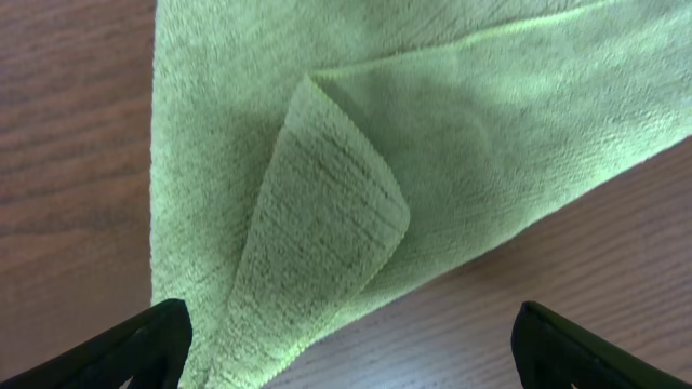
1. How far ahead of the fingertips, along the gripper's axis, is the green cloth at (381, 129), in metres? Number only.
0.080
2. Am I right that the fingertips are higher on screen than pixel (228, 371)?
yes
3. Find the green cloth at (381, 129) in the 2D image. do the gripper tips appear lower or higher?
lower
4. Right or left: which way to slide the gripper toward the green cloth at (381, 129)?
right
